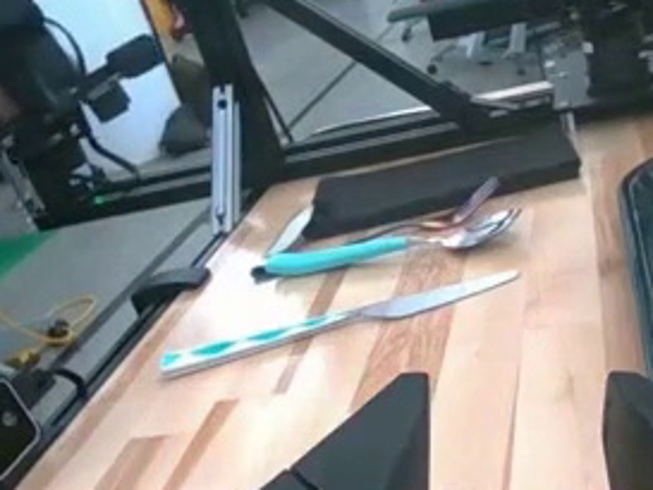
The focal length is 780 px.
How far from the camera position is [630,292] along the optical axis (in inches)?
16.22

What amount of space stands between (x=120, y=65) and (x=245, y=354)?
402 millimetres

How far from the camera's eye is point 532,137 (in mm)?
661

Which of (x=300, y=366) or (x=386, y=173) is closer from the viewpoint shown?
(x=300, y=366)

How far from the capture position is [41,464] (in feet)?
1.458

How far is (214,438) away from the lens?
41.3 cm

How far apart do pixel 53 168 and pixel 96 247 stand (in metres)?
0.088

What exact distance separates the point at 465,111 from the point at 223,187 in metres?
0.234

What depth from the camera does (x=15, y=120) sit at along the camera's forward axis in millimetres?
784

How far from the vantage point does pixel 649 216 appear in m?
0.479

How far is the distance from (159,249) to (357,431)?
2.202 ft

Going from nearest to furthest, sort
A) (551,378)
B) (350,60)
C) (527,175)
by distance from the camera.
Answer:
(551,378) < (527,175) < (350,60)

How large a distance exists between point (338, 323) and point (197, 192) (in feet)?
1.179

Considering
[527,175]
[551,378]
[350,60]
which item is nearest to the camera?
[551,378]

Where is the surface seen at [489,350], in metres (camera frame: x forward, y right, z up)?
(0.406, 0.087, -0.056)

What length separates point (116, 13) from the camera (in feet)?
12.689

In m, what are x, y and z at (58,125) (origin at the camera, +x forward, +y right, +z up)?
(0.808, -0.256, 0.116)

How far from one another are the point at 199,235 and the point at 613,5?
421 millimetres

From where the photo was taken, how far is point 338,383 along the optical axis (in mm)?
424

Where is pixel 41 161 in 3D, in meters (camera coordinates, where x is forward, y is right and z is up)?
(0.823, -0.277, 0.082)

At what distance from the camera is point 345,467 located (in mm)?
75

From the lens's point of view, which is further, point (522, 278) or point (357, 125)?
point (357, 125)
